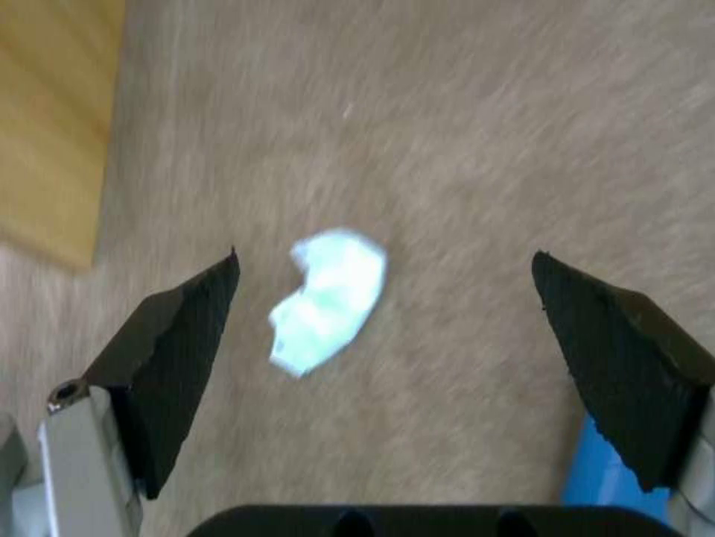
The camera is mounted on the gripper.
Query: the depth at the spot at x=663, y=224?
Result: 26.8 cm
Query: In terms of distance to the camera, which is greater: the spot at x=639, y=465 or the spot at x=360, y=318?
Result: The spot at x=360, y=318
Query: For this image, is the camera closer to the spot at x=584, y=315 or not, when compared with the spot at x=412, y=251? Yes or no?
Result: Yes
